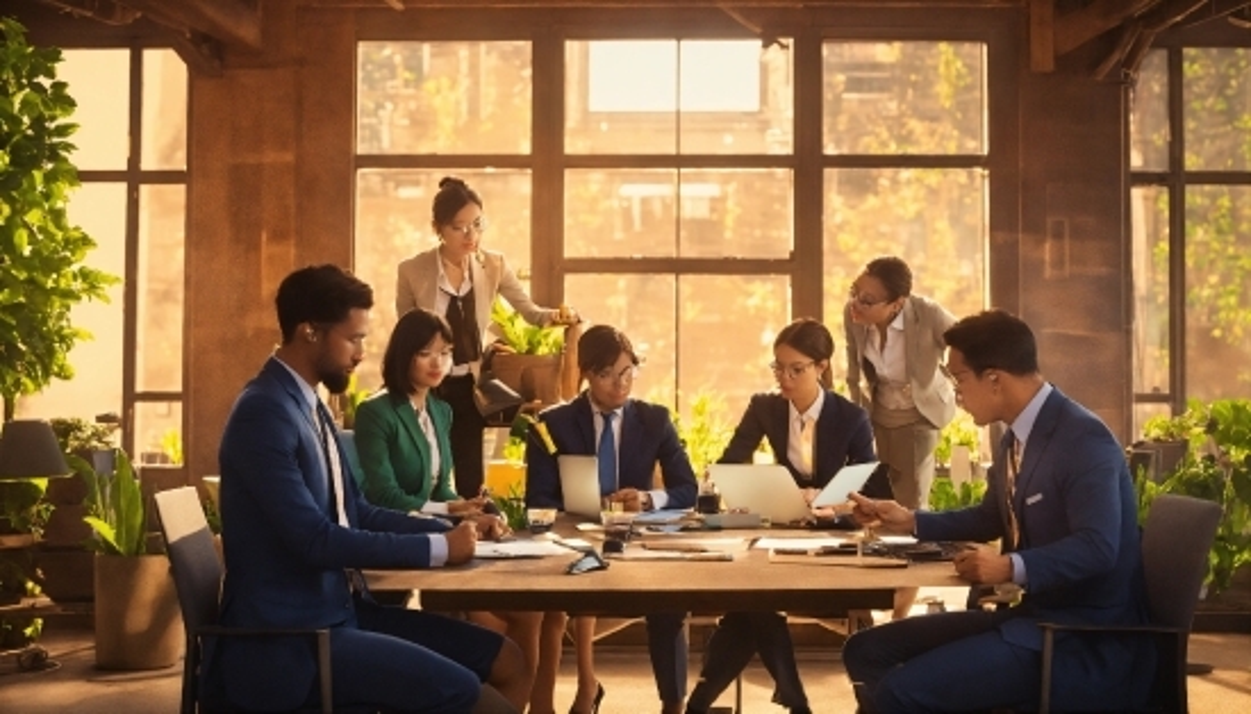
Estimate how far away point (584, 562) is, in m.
4.209
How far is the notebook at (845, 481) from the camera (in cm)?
504.3
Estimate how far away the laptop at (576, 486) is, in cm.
555.9
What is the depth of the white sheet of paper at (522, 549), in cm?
452.3
